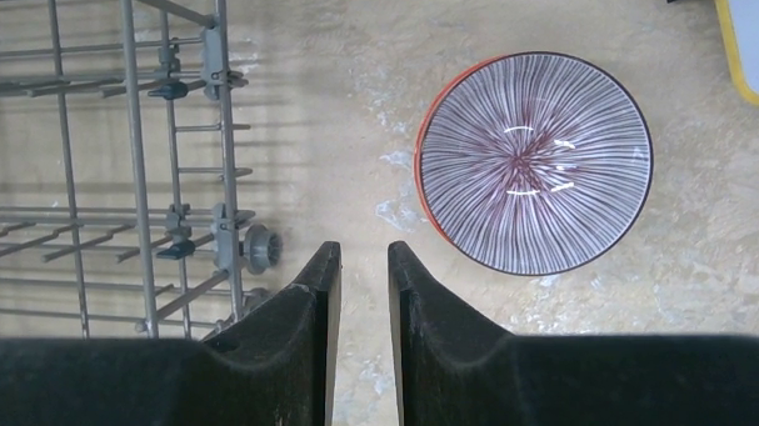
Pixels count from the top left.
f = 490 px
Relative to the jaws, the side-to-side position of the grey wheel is 72 mm to the left.
